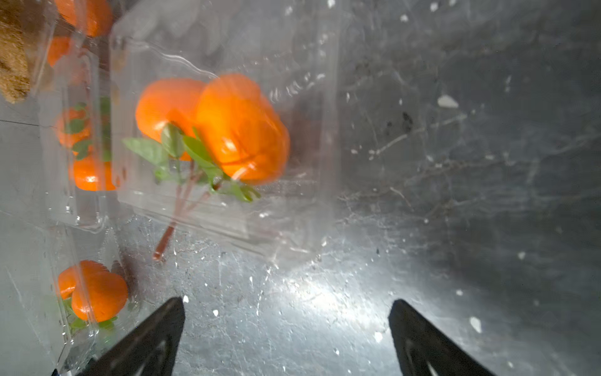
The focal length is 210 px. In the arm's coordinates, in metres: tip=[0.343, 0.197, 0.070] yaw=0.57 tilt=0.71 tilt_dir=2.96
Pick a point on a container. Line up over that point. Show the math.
Container: at (292, 65)
Spot straight below the gripper: (336, 268)
Error right in the image ≈ -0.032 m
Error up in the image ≈ 0.136 m
Image right, in the arm's axes = (cos(yaw), sin(yaw)) = (cos(0.57), sin(0.57)) = (0.842, 0.540)
Image up, in the arm's axes = (-sin(yaw), cos(yaw)) = (-0.540, 0.842)
Move = error right × image right + error up × image up = -0.032 × (0.842, 0.540) + 0.136 × (-0.540, 0.842) = (-0.100, 0.097) m
Target = tip + move = (0.343, 0.197) + (-0.100, 0.097) = (0.243, 0.294) m
Length of the move = √((-0.100)² + 0.097²) = 0.139 m
Lined up already (within 0.02 m)? 0.139 ≥ 0.02, so no
